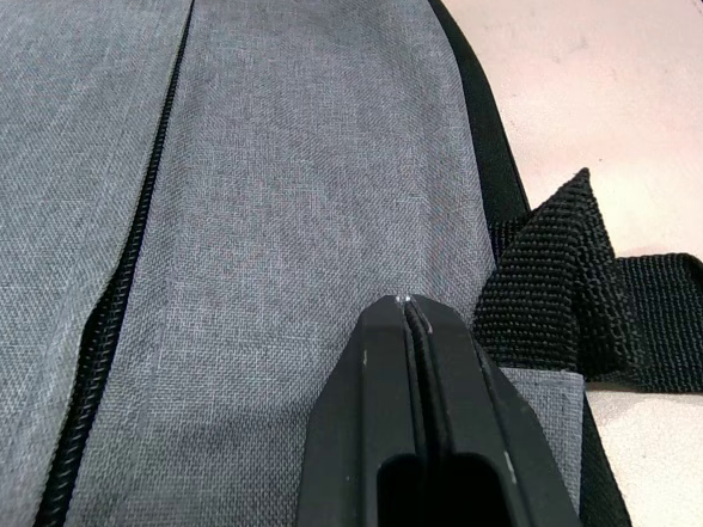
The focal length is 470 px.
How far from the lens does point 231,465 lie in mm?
81

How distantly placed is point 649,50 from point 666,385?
0.382 feet

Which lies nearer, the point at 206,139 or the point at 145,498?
the point at 145,498

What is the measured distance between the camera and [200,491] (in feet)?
0.26

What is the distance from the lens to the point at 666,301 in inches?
4.23

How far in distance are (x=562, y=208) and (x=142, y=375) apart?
89 millimetres

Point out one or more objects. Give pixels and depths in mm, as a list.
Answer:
- black strap handle (598, 300): 91 mm

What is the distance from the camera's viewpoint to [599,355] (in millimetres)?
90

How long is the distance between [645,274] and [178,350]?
0.11m

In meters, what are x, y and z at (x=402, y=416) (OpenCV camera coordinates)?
(0.007, 0.020, 0.062)

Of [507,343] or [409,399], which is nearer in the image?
[409,399]

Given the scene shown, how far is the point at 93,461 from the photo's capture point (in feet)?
0.26

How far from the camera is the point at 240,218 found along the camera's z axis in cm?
10.8

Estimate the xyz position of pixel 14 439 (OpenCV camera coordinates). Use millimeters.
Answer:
(-54, 28, 76)

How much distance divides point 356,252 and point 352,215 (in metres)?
0.01

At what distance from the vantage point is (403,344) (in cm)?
7.4

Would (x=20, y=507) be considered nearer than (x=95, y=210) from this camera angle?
Yes

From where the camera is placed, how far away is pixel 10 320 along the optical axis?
87 millimetres
